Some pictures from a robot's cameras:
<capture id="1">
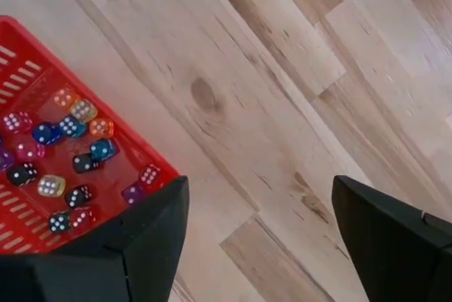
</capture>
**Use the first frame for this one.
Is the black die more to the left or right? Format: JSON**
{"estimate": "left"}

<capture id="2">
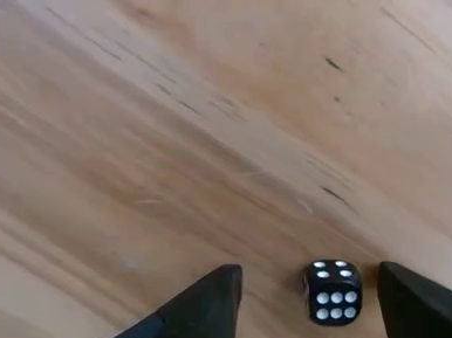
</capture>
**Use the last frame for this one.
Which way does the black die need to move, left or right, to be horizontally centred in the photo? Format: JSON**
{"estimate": "left"}

